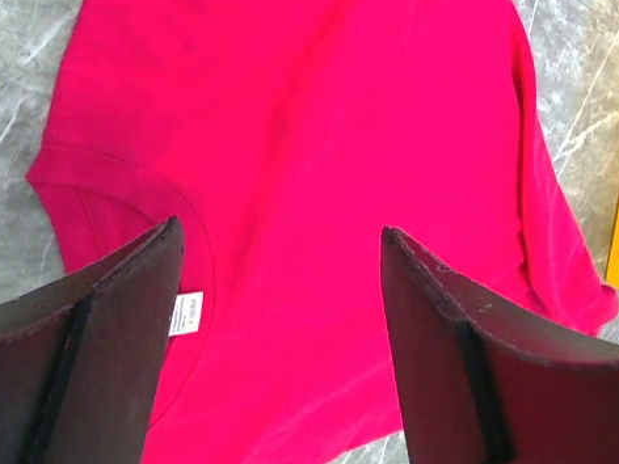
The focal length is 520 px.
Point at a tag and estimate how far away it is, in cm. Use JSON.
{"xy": [188, 303], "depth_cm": 29.0}
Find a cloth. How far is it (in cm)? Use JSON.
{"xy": [295, 76], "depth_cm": 29.8}
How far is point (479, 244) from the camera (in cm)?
45.8
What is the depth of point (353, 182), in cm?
34.7
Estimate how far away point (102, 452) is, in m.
0.093
